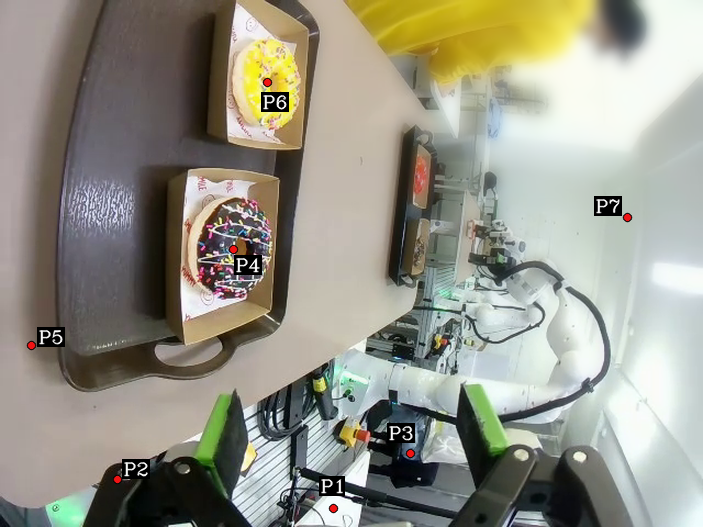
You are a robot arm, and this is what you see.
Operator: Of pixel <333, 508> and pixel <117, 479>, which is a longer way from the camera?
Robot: The farther one is pixel <333, 508>.
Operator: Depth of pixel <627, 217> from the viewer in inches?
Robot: Its depth is about 141.9 inches.
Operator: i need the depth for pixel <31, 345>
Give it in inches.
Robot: It's roughly 8.1 inches from the lens.
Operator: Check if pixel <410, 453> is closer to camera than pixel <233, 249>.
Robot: no
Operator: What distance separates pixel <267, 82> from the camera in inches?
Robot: About 13.7 inches.
